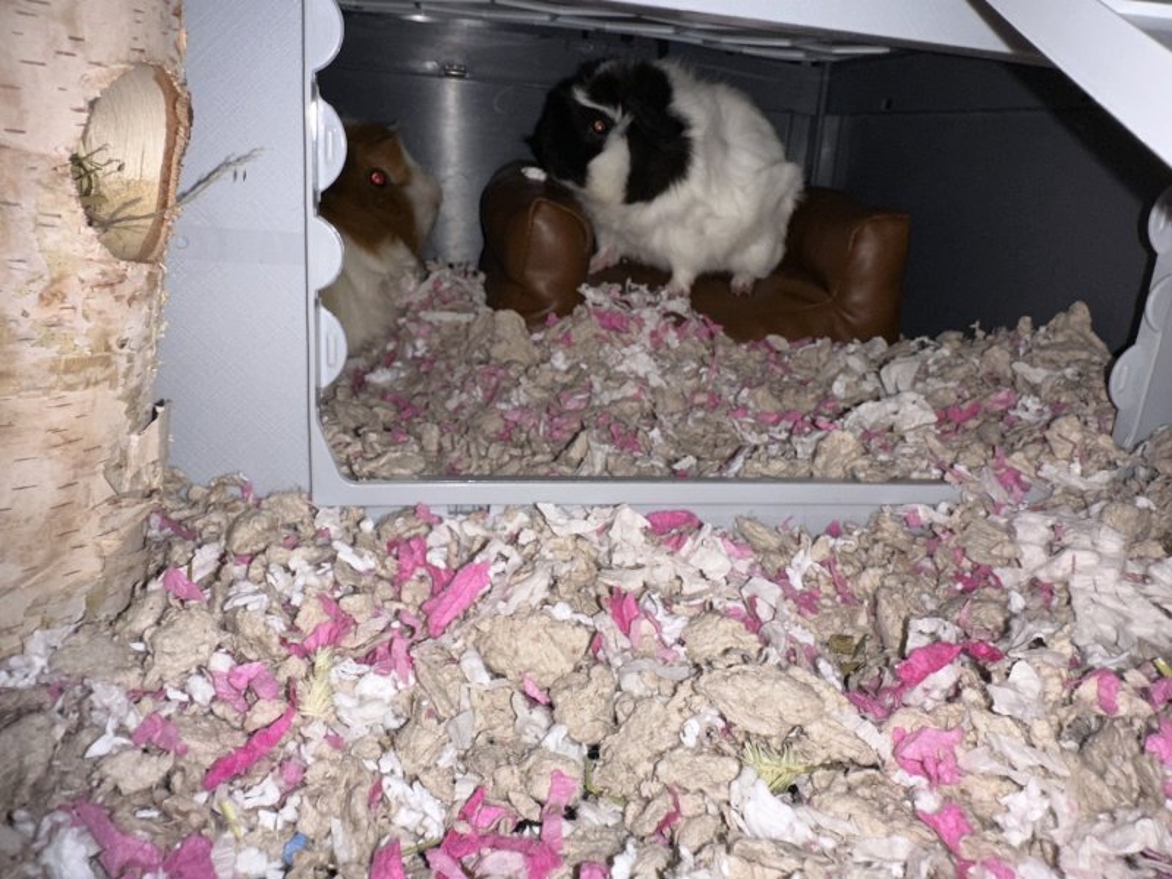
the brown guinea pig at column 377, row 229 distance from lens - 0.798 meters
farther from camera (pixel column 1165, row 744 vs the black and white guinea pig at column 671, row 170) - the black and white guinea pig at column 671, row 170
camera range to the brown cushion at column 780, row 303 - 0.807 meters
